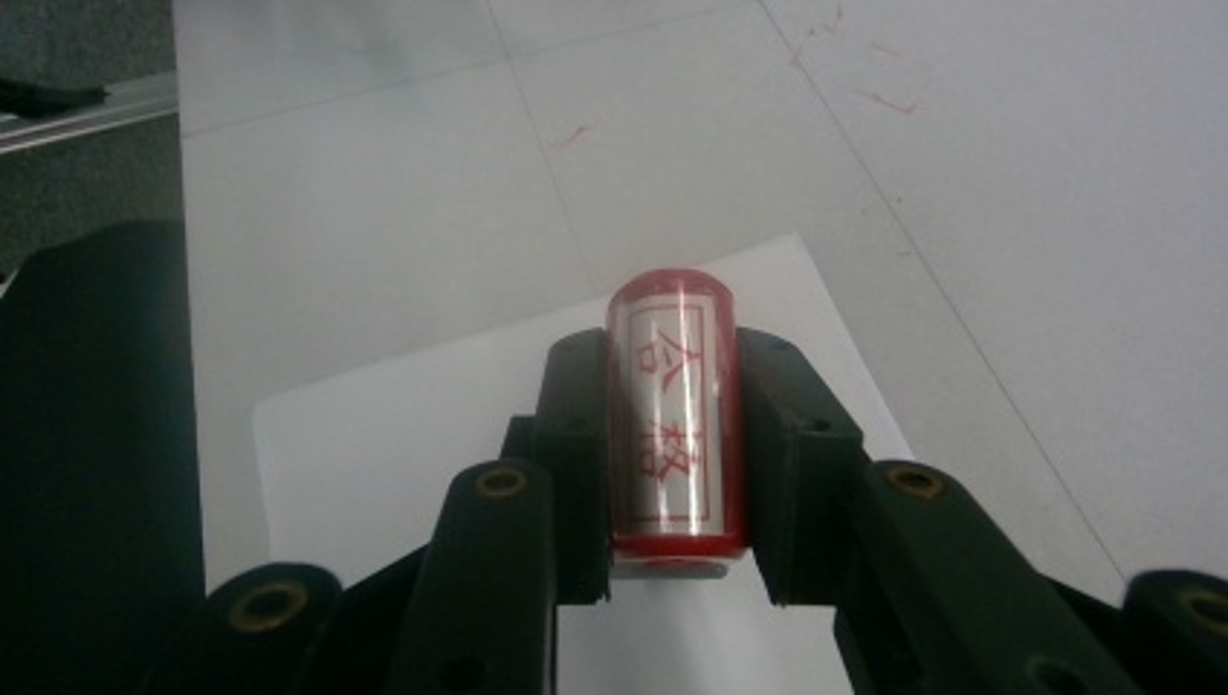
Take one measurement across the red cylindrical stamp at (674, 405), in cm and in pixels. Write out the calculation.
True size ~ 4.3 cm
Edges: (669, 270), (680, 556)
Apparent size = sqrt((680 - 669)**2 + (556 - 270)**2) = 286 px
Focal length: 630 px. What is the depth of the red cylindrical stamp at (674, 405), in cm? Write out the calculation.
Distance = focal length * true size / apparent size = 630 * 4.3 / 286 = 9.5 cm
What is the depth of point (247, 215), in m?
0.19
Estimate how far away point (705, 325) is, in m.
0.10
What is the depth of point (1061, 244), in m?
0.18
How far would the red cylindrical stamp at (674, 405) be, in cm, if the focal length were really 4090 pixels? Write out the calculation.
Distance = focal length * true size / apparent size = 4090 * 4.3 / 286 = 61.5 cm
